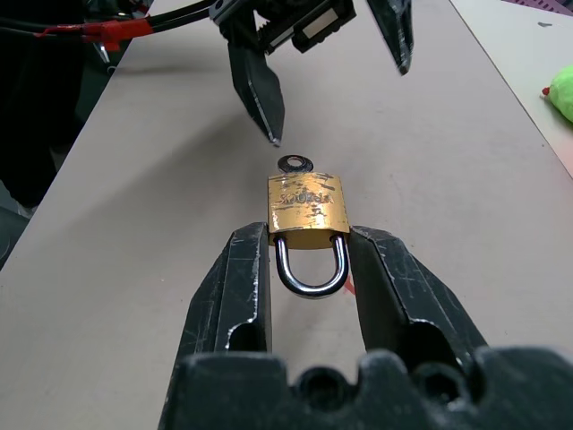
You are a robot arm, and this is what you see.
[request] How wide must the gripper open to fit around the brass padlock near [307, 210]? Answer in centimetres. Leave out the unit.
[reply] 2.3
